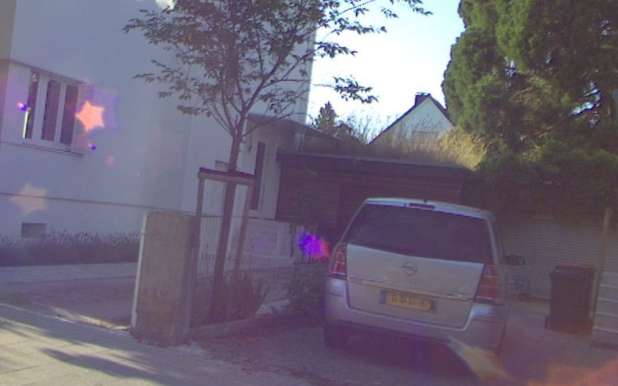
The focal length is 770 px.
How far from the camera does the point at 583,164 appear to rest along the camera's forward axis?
66.2 feet

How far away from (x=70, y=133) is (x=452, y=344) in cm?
859

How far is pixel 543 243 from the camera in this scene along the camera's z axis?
2067 cm

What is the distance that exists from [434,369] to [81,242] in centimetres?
724

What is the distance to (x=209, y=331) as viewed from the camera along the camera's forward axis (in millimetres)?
7628

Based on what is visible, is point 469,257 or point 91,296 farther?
point 91,296

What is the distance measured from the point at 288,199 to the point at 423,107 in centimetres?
4839

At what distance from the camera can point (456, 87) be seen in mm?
28688

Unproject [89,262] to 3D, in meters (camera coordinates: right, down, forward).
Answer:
(-3.78, 1.16, 12.89)

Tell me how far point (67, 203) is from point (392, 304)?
757cm

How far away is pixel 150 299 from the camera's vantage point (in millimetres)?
7182

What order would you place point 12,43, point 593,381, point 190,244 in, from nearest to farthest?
point 190,244
point 593,381
point 12,43

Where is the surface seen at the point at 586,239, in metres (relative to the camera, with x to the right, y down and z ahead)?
(6.55, 1.11, 20.37)

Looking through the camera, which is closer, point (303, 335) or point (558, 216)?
point (303, 335)

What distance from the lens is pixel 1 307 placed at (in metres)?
7.67

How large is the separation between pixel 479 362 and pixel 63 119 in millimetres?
8541

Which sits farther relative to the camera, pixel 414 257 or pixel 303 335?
pixel 303 335

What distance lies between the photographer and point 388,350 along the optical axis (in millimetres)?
8698

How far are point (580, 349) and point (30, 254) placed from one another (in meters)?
7.83

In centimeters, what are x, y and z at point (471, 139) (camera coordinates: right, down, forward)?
(515, -167, 2682)

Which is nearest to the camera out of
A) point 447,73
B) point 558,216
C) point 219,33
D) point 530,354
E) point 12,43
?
point 219,33

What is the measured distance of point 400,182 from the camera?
20.7m

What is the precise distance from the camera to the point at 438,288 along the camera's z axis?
749 centimetres
